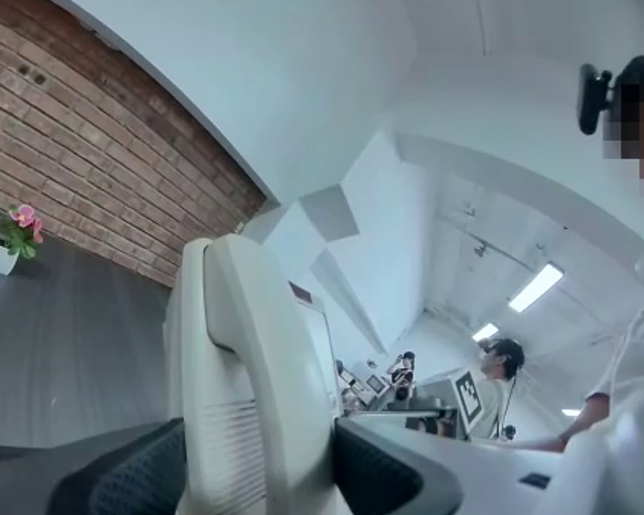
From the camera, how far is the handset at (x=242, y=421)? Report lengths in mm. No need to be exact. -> 75 mm.
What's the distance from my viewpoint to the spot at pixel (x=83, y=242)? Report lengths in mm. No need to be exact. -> 582 mm.
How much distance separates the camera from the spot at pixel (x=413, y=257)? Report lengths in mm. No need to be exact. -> 3163 mm.
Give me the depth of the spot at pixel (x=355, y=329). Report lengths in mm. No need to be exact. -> 3195 mm.
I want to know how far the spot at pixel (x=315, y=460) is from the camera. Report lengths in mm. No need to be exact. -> 64 mm.
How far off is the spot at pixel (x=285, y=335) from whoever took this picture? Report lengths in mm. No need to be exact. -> 83 mm.
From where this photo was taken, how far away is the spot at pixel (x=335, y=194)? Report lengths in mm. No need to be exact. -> 1120 mm.
